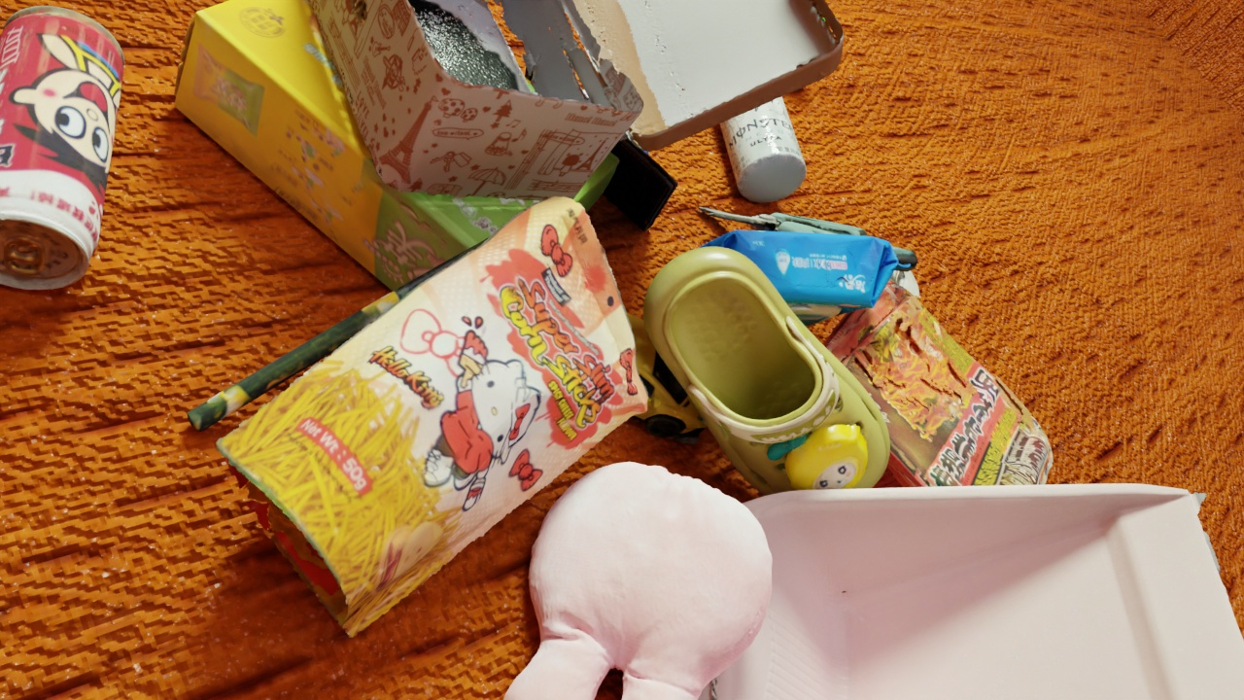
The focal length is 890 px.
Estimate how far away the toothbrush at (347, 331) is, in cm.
43.2
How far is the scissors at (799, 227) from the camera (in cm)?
68.5
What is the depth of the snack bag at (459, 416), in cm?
41.9
